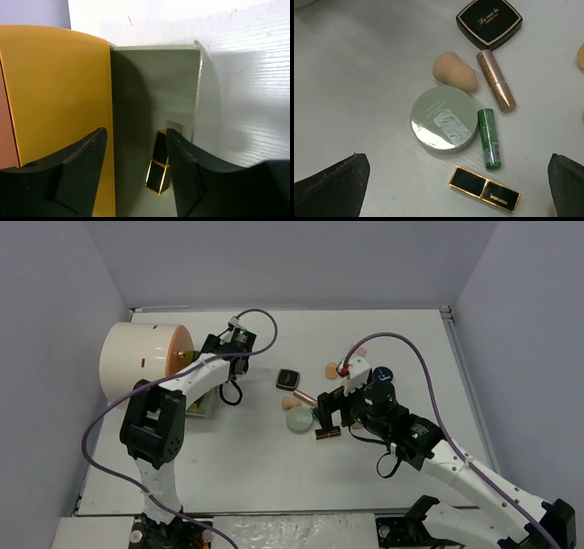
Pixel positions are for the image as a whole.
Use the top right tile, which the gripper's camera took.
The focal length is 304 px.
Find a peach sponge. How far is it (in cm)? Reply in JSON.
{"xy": [453, 70], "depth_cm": 34.7}
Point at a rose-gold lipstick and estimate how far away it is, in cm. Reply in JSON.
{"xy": [496, 79], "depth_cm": 35.5}
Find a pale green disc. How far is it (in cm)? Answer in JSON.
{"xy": [442, 118], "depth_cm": 33.6}
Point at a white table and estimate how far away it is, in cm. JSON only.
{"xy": [328, 89], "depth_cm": 38.7}
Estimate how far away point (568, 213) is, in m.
0.120
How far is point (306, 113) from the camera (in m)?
0.380
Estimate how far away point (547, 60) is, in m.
0.376
